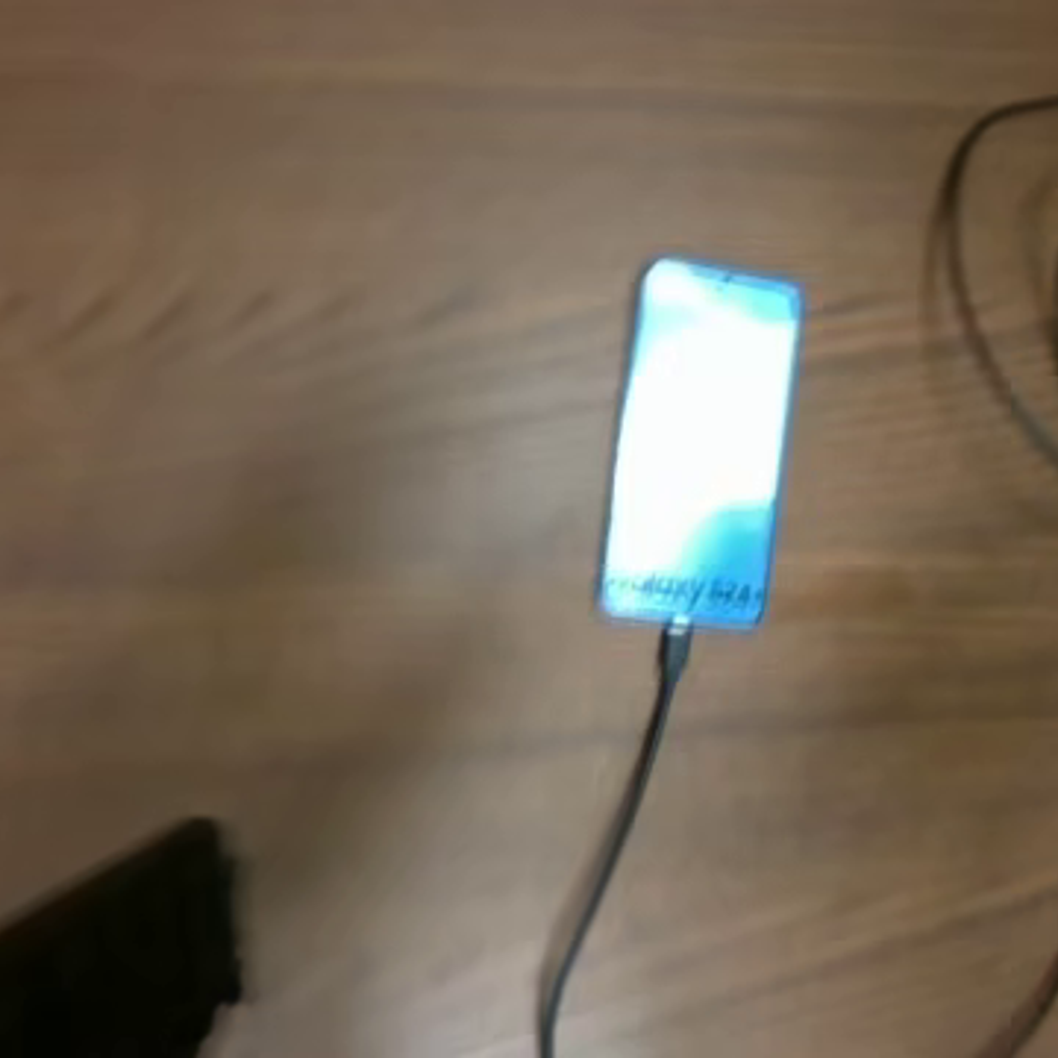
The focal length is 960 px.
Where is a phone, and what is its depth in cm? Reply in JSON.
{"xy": [697, 474], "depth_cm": 42.5}
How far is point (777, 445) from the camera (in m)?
0.43
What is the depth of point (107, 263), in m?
0.38
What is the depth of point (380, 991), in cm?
40.2
